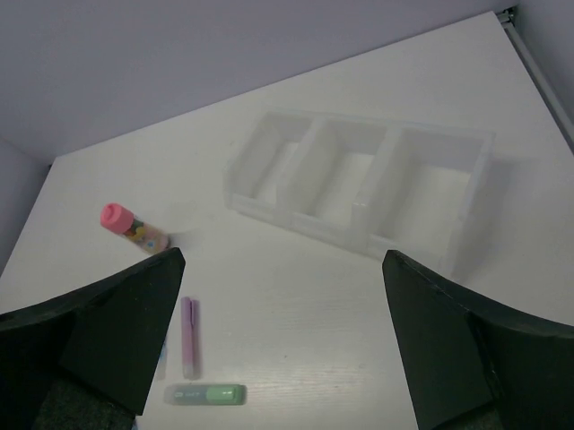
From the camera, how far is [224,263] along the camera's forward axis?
1.853ft

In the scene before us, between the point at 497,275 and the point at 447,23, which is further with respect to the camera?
the point at 447,23

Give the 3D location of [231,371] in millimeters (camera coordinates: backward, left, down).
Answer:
(-473, 85, 215)

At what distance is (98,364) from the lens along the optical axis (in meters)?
0.088

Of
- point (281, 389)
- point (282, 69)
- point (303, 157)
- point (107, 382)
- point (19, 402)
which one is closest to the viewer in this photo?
point (19, 402)

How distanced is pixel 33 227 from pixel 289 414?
29.92 inches

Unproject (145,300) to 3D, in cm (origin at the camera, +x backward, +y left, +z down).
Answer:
(-11.5, 4.9, 2.9)

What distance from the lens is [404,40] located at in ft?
2.211

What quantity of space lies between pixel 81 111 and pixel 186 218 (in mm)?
445

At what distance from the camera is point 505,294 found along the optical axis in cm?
39.9

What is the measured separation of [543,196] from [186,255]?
1.753ft

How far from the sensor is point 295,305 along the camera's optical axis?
486mm

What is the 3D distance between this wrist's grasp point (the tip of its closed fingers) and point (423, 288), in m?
0.064

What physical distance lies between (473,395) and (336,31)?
71.2 centimetres

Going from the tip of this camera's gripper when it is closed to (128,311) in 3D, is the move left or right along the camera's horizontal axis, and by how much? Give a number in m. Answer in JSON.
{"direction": "left", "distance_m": 0.043}

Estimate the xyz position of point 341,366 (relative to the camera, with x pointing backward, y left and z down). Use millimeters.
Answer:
(-427, -56, 188)

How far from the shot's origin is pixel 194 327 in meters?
0.528

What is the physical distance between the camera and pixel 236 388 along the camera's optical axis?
0.454 m

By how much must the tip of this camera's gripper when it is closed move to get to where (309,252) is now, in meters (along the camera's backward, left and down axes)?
(-0.370, -0.028, 0.039)

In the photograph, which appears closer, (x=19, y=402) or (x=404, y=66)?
(x=19, y=402)

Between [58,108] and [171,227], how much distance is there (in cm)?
46.6

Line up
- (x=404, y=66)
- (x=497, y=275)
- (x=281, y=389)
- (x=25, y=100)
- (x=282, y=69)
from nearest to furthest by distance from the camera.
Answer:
(x=497, y=275) → (x=281, y=389) → (x=404, y=66) → (x=282, y=69) → (x=25, y=100)

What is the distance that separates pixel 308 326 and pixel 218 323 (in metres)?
0.141

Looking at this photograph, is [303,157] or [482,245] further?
[303,157]

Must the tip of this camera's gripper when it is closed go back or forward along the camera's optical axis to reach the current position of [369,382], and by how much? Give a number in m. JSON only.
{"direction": "forward", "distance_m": 0.257}

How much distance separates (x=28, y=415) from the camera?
0.226 ft

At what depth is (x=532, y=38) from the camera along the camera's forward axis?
0.583 m
